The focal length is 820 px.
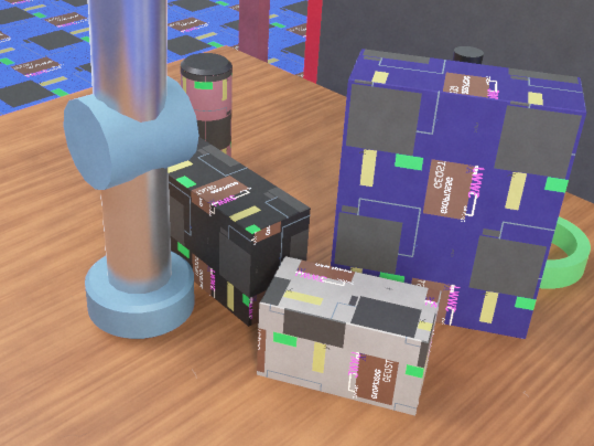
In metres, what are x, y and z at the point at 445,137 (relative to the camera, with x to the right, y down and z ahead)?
(0.113, -0.065, 0.620)

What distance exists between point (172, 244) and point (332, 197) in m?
0.206

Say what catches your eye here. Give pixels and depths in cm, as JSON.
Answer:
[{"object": "box", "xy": [347, 333], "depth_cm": 59.9}]

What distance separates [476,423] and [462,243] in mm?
142

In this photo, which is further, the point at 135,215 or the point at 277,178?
the point at 277,178

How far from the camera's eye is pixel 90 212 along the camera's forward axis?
830 mm

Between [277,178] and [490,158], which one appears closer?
[490,158]

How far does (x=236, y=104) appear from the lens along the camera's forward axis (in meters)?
1.060

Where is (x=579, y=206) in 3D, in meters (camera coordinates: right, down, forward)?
(0.306, -0.017, 0.892)

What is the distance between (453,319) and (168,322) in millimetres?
243

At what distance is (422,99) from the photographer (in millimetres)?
608

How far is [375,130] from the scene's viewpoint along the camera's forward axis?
0.630m

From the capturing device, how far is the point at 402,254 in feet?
2.246

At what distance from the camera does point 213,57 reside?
84.0cm

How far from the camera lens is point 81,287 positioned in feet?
2.389

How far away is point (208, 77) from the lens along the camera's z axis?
32.03 inches

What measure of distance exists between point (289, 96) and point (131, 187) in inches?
20.01

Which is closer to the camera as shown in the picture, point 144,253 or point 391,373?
point 391,373
